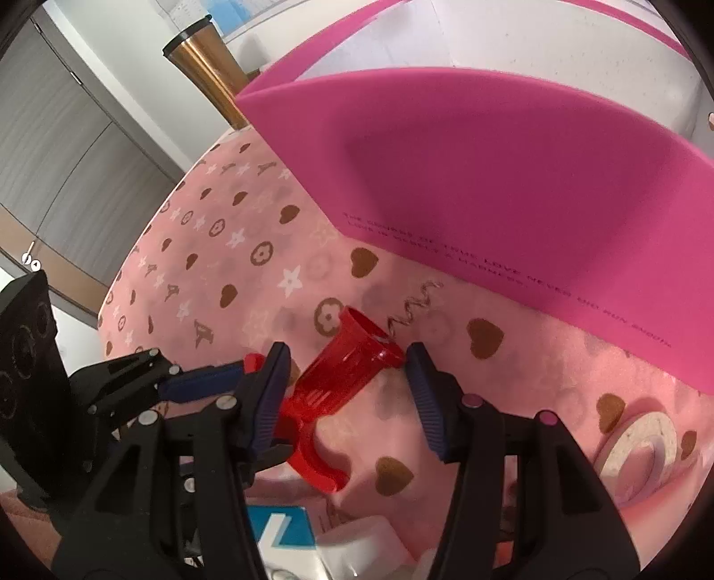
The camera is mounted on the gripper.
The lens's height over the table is 5 inches.
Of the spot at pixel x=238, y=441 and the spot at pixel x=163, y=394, the spot at pixel x=238, y=441 is higher.
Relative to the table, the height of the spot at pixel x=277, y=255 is 0 inches.
